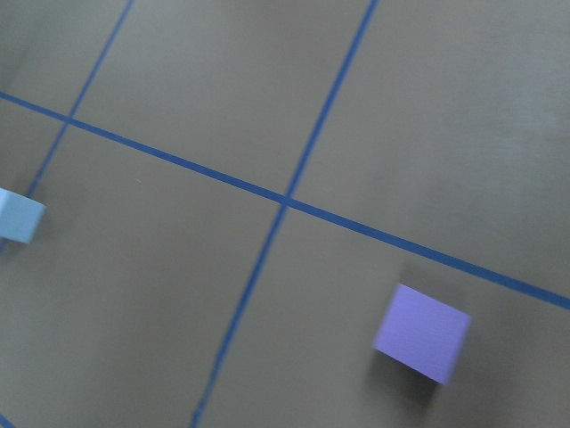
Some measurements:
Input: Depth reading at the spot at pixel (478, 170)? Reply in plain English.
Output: The z-distance from the camera to the spot at pixel (478, 170) is 43.0 cm.
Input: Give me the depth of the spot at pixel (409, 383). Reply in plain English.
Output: The spot at pixel (409, 383) sits 39.5 cm from the camera.
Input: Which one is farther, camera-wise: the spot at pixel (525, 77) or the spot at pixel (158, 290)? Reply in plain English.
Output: Ranking the spot at pixel (525, 77) and the spot at pixel (158, 290) by depth, the farther comes out as the spot at pixel (158, 290).
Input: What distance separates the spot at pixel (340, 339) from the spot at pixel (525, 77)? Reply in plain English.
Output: The direct distance between the spot at pixel (340, 339) and the spot at pixel (525, 77) works out to 34.1 cm.
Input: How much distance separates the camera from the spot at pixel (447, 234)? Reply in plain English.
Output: The spot at pixel (447, 234) lies at roughly 42.3 cm from the camera.
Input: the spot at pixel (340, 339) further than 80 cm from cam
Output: no
